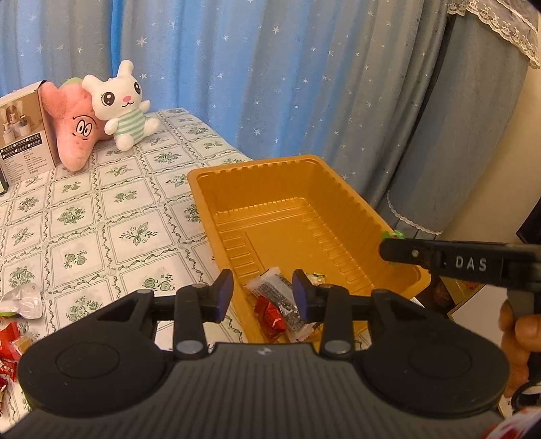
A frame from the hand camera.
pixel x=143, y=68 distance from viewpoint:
22 inches
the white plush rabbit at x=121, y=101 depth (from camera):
16 inches
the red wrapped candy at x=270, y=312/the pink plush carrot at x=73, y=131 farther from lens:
the pink plush carrot
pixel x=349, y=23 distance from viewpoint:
27 inches
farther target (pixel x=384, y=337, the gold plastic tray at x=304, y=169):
the gold plastic tray at x=304, y=169
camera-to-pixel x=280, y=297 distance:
10 inches
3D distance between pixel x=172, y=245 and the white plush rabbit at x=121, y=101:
13 inches
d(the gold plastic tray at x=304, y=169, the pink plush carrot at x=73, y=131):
18 inches
